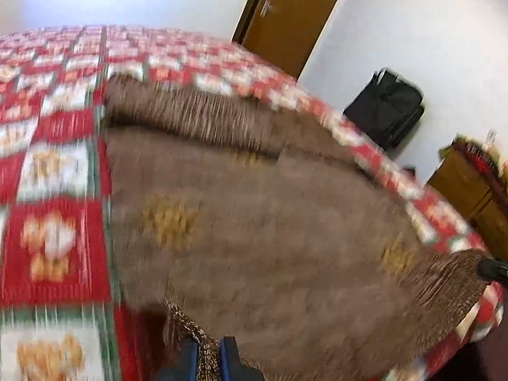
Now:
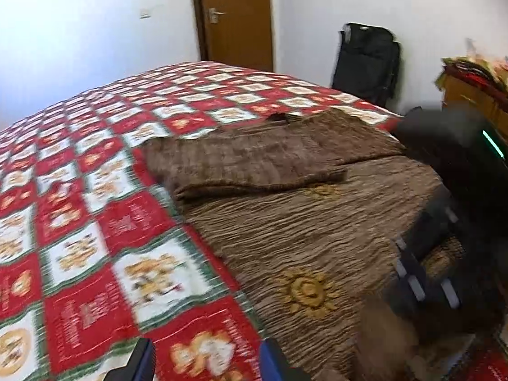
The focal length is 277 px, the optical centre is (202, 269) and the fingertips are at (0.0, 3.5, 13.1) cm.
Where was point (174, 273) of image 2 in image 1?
[66, 168]
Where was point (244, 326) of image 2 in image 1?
[93, 225]
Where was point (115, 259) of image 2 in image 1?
[31, 146]
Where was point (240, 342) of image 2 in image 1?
[83, 237]
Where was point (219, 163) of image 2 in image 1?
[163, 106]
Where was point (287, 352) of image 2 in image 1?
[118, 262]
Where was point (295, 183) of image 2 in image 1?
[218, 140]
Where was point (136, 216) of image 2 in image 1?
[69, 123]
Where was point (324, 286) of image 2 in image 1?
[189, 221]
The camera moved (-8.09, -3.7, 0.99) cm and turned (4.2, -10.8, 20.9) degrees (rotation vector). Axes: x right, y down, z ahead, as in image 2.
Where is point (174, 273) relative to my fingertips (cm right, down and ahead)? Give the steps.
In image 1: (66, 168)
Lens distortion: too large to triangulate
Depth ~ 24.3 cm
Right of the camera = (x - centre x) * depth / focal length = (174 - 202) * 24.3 / 277 = -2.5 cm
Down from the camera = (y - centre y) * depth / focal length = (273 - 269) * 24.3 / 277 = 0.4 cm
From the fingertips = (right, down, depth) - fingertips = (-2.5, 0.4, 24.3) - (0.0, 3.5, 13.1) = (-2.5, -3.1, 11.2) cm
Would the fingertips close on that exact spot? no
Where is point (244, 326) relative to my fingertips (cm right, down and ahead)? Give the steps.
In image 1: (93, 225)
Lens distortion: too large to triangulate
Depth ~ 20.3 cm
Right of the camera = (x - centre x) * depth / focal length = (244 - 202) * 20.3 / 277 = 3.1 cm
Down from the camera = (y - centre y) * depth / focal length = (326 - 269) * 20.3 / 277 = 4.2 cm
From the fingertips = (right, down, depth) - fingertips = (3.1, 4.2, 20.3) - (0.0, 3.5, 13.1) = (3.1, 0.7, 7.2) cm
Would the fingertips close on that exact spot? no
